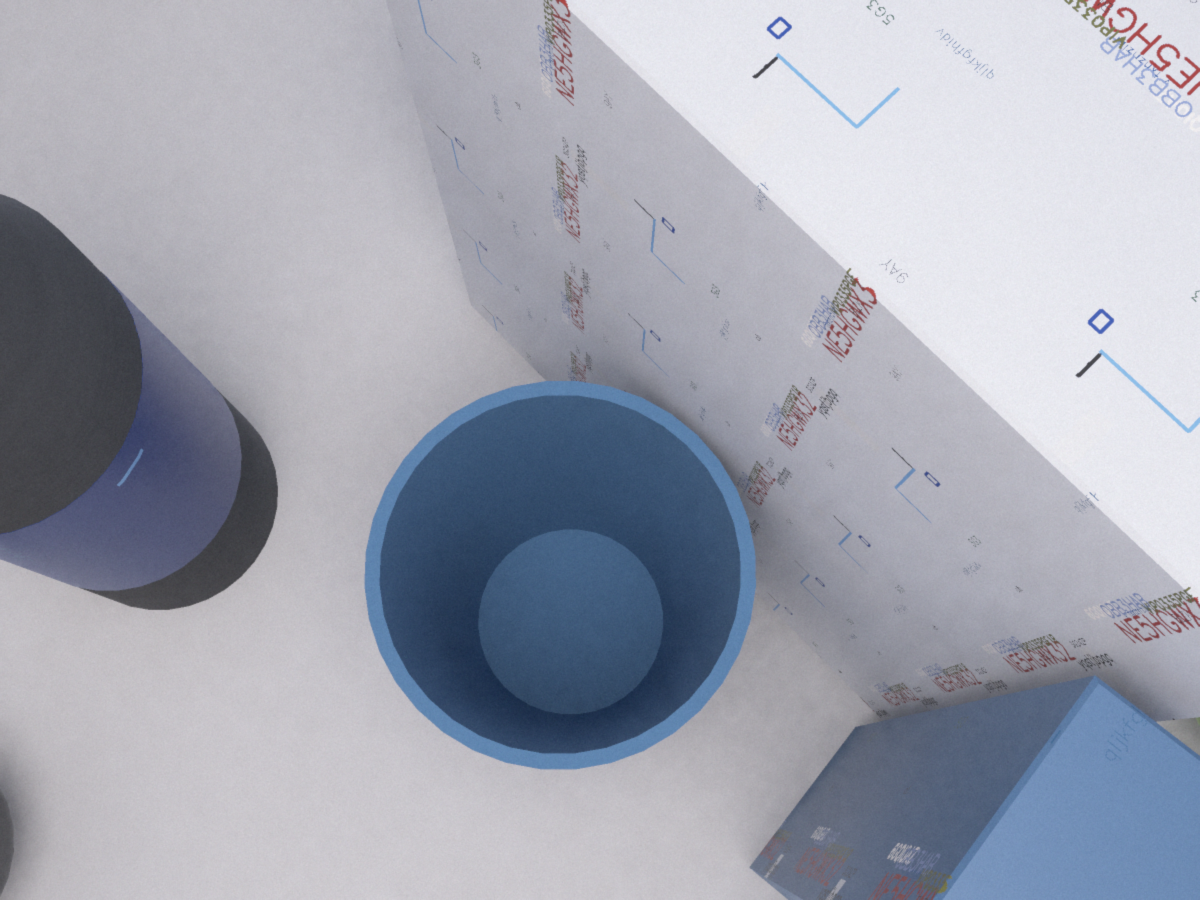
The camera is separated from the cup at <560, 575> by 372 mm.
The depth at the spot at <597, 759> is 271 mm.
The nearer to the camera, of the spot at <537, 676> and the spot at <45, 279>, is the spot at <45, 279>.
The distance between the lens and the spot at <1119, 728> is 185 mm.
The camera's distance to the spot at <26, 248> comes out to 235 mm.
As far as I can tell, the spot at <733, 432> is 269 mm from the camera.
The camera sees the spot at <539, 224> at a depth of 269 mm.
